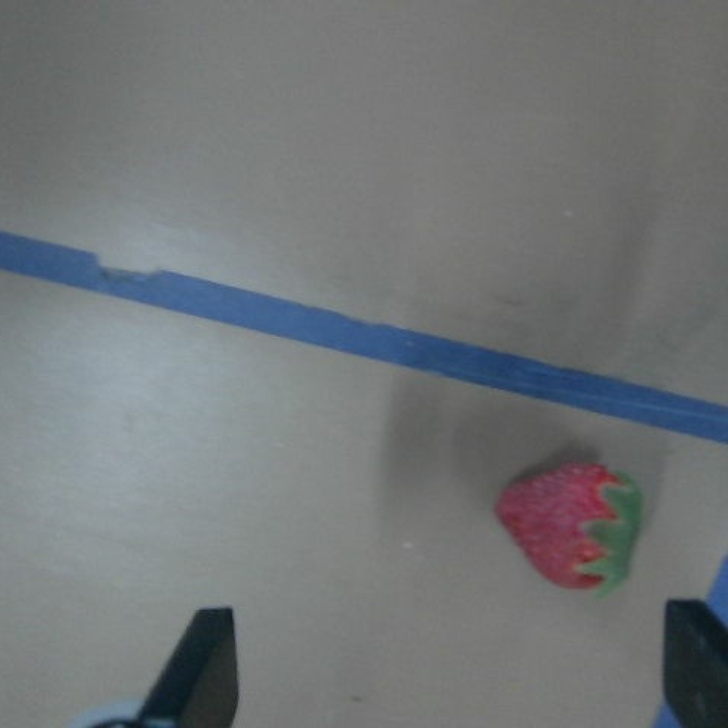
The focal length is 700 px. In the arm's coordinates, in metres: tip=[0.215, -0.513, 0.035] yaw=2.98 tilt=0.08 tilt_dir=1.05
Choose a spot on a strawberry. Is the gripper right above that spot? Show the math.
Strawberry: at (569, 516)
Spot straight below the gripper: (440, 547)
Gap right in the picture ≈ 0.030 m
Gap up in the picture ≈ 0.019 m
Picture right, in the arm's axes = (cos(yaw), sin(yaw)) = (cos(2.98), sin(2.98)) = (-0.987, 0.161)
Picture up, in the arm's axes = (-sin(yaw), cos(yaw)) = (-0.161, -0.987)
Move = gap right × picture right + gap up × picture up = 0.030 × (-0.987, 0.161) + 0.019 × (-0.161, -0.987) = (-0.033, -0.014) m
Target = tip + move = (0.215, -0.513) + (-0.033, -0.014) = (0.182, -0.527) m
Distance to move = √((-0.033)² + (-0.014)²) = 0.036 m
Lined up (within 0.02 m)? 0.036 ≥ 0.02, so no
